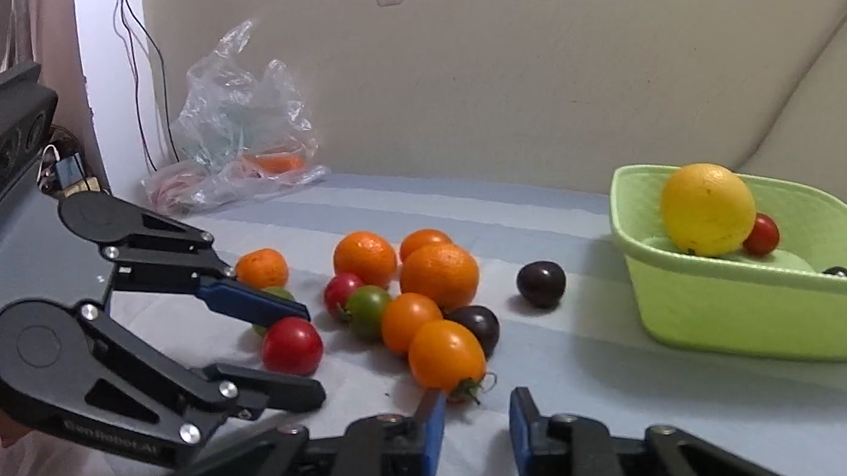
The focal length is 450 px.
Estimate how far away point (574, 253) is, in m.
0.302
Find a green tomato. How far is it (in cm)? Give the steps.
Position in the image: (368, 303)
Edges: (358, 337), (372, 285)
Span in the image = sqrt((372 - 358)^2 + (337 - 285)^2) = 54 px
True span: about 2.7 cm
Distance from the camera = focal length * true span / span in the image = 450 * 2.7 / 54 = 22.5 cm
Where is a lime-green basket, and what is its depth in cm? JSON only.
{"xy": [755, 309], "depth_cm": 17.1}
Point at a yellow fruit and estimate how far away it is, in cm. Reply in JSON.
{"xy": [708, 208], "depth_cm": 24.2}
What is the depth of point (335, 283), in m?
0.241
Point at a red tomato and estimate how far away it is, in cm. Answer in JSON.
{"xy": [290, 344], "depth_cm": 19.7}
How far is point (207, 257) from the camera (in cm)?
19.6
